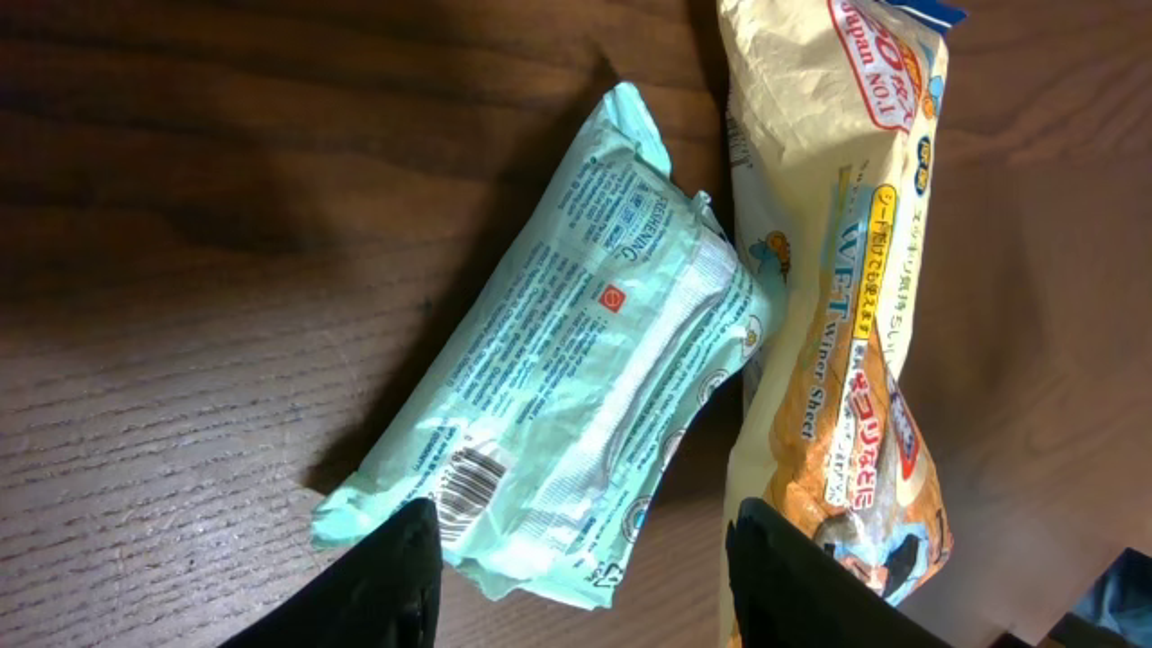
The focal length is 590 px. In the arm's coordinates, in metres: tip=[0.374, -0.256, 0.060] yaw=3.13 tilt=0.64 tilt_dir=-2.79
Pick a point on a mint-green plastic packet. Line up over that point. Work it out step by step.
Mint-green plastic packet: pixel (576, 360)
Going straight down, the gripper lands at: (464, 437)
Gap right in the picture ~ 0.025 m
Gap up in the picture ~ 0.015 m
Picture right, in the arm's axes = (cos(yaw), sin(yaw)) = (cos(3.13), sin(3.13)) = (-1.000, 0.012)
Picture up, in the arm's axes = (-sin(yaw), cos(yaw)) = (-0.012, -1.000)
Move = gap right * picture right + gap up * picture up = 0.025 * (-1.000, 0.012) + 0.015 * (-0.012, -1.000) = (-0.025, -0.015) m
New position = tip + move = (0.374, -0.256) + (-0.025, -0.015) = (0.349, -0.271) m
Length of the move = sqrt((-0.025)**2 + (-0.015)**2) = 0.029 m
Already lined up (within 0.02 m)? 0.029 >= 0.02, so no
